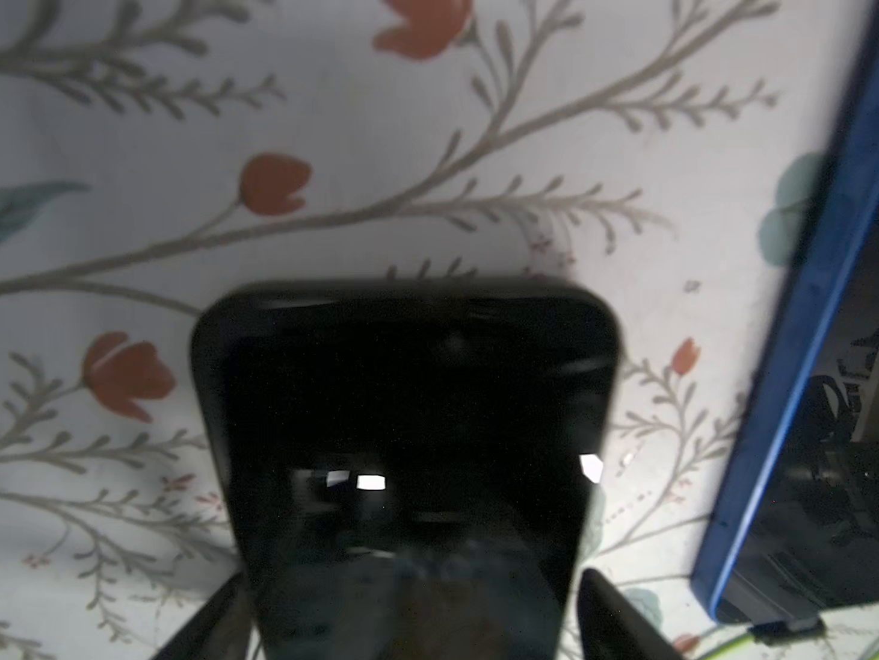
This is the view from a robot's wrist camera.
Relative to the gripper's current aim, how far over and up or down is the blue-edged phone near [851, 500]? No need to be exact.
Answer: right: 0.10m; up: 0.02m
